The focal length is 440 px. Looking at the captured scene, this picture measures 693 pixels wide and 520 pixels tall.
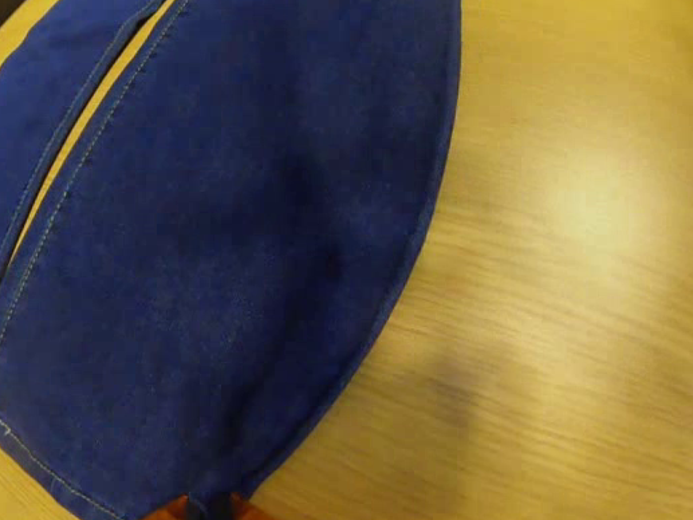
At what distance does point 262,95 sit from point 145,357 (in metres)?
0.134

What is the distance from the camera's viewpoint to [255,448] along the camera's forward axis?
128 mm

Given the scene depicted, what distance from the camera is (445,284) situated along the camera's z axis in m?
0.128

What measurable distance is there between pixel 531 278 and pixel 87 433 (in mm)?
184

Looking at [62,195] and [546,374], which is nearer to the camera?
[546,374]

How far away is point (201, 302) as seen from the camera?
15.2 centimetres

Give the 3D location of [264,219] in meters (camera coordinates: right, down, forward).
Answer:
(-0.028, -0.017, 0.152)

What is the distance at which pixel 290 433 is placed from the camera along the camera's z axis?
0.126m

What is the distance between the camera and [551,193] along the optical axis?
13.5 centimetres

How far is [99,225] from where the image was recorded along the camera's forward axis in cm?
17.8

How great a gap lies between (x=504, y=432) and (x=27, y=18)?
0.558 m

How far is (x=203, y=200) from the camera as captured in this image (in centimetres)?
16.3

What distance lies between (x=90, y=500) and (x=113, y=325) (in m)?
0.090

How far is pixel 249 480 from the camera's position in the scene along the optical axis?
0.125 meters

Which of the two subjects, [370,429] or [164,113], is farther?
[164,113]

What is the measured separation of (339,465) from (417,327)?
54 mm

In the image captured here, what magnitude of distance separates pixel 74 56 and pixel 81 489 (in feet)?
0.985

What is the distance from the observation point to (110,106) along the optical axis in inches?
7.86

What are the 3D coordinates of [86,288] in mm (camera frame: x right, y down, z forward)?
(-116, 12, 170)

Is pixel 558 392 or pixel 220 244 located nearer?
pixel 558 392

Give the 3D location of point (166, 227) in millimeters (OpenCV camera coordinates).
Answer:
(-73, -17, 168)
